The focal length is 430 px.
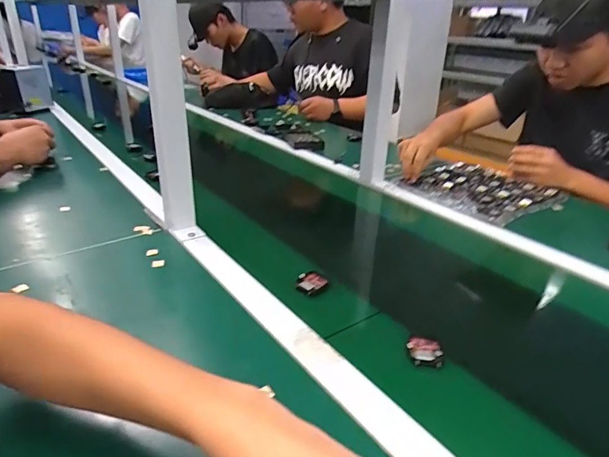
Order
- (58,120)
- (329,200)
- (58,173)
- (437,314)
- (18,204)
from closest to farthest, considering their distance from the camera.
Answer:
1. (18,204)
2. (58,173)
3. (437,314)
4. (58,120)
5. (329,200)

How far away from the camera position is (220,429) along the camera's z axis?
265 mm

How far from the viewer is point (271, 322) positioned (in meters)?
0.51

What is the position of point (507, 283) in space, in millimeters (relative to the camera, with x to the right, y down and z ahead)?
(503, 137, 1065)

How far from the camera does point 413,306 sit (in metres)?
1.16

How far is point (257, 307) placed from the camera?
53.9 centimetres

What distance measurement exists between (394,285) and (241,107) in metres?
1.04

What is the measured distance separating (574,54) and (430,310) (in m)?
0.68

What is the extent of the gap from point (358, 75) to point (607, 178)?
0.87 m

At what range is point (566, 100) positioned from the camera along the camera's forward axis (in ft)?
3.49

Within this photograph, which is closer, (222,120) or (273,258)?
(273,258)

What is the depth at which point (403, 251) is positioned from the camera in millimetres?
1052

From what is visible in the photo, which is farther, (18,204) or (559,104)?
(559,104)

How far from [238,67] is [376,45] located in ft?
5.38

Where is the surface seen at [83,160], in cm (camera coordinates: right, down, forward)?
(-54.4, -16.7, 105.9)

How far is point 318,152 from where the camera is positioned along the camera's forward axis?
1202 millimetres

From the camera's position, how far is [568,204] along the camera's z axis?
2.892 ft

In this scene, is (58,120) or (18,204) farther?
(58,120)

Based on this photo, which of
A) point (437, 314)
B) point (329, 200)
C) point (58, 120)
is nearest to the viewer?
point (437, 314)

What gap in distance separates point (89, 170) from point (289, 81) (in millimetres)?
1114

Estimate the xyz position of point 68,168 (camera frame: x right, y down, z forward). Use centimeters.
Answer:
(-56.2, -14.3, 102.5)

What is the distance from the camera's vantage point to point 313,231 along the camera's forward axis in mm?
2070

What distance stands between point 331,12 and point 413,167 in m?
0.86
